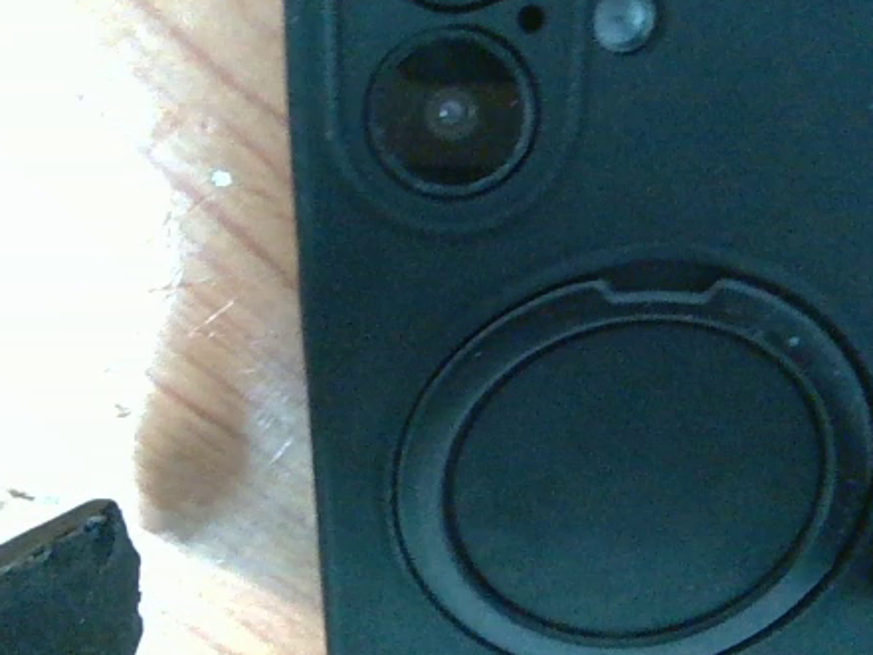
> Should the end effector go left or right so it's aligned with the black phone case at pixel <660, 301>?
right
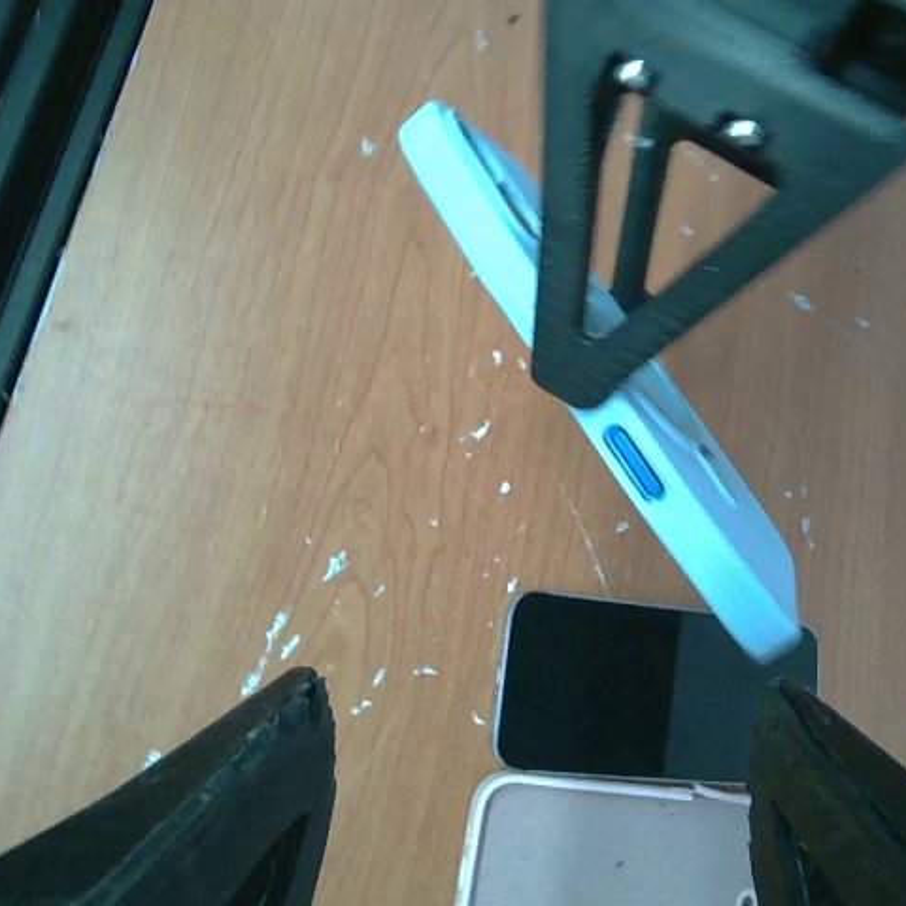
> Should the end effector go left or right so it's aligned with the pink case at pixel <616, 850>?
right
